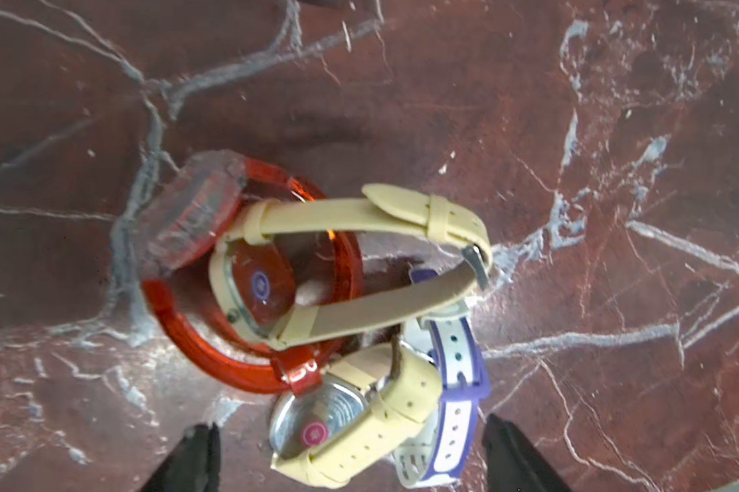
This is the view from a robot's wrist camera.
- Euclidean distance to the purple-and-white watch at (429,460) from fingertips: 6.6 centimetres
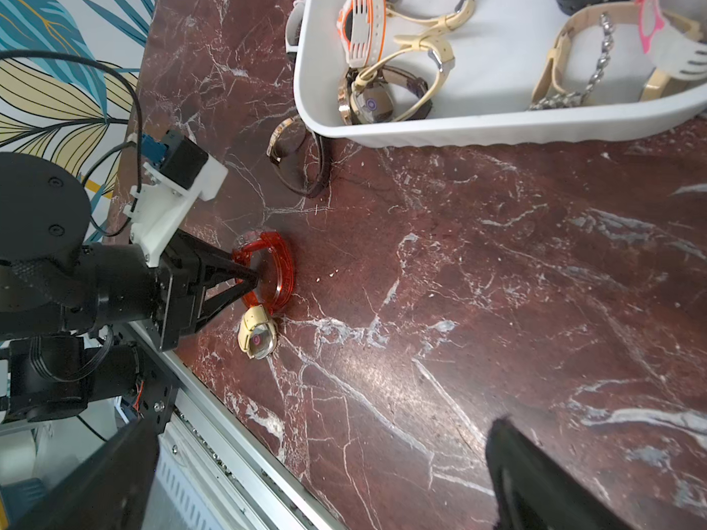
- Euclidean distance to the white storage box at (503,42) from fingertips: 25.5 centimetres
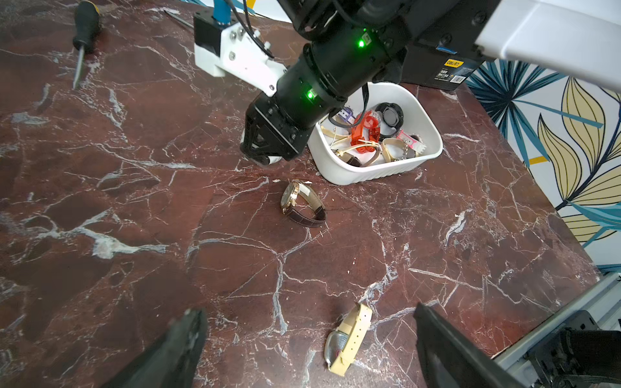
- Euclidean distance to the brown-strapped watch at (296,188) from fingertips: 20.1 centimetres
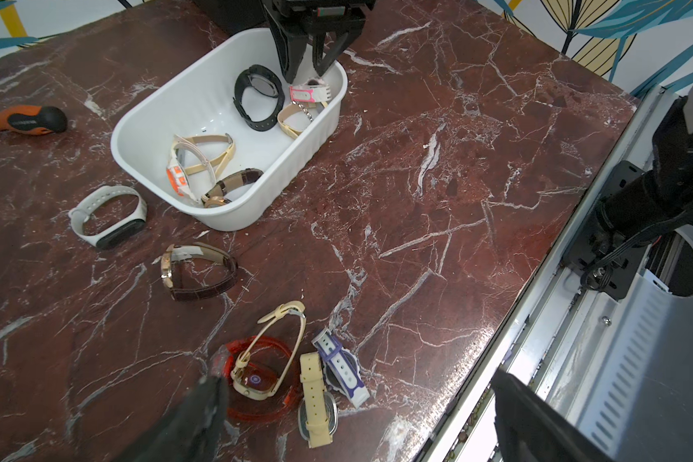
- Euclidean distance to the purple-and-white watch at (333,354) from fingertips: 14.7 centimetres
